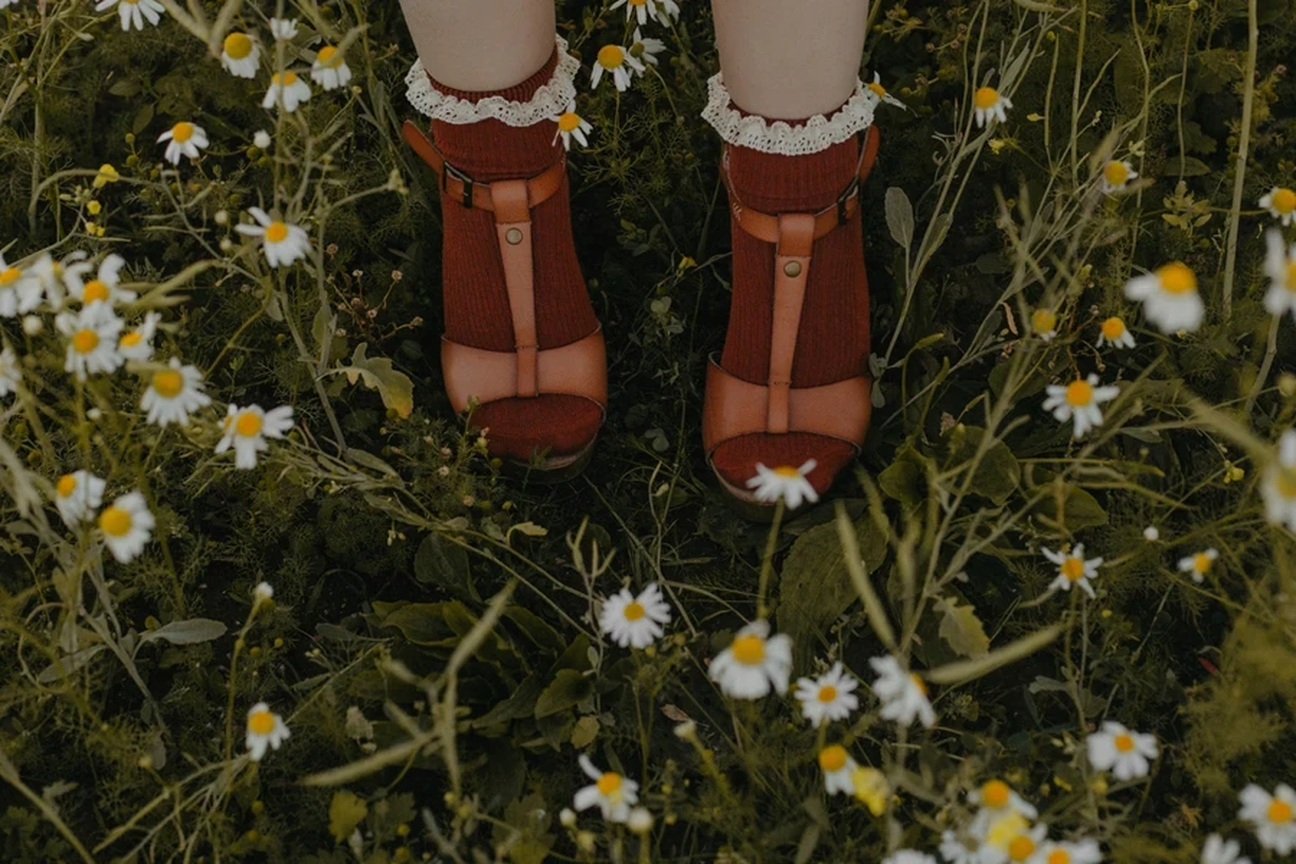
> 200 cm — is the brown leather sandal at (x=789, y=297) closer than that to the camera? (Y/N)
Y
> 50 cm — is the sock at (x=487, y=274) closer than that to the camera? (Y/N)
N
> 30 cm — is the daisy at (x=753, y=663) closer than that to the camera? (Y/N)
N
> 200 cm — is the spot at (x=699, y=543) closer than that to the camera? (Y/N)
Y
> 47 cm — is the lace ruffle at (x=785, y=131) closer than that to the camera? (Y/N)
N
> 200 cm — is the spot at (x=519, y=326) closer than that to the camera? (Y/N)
Y
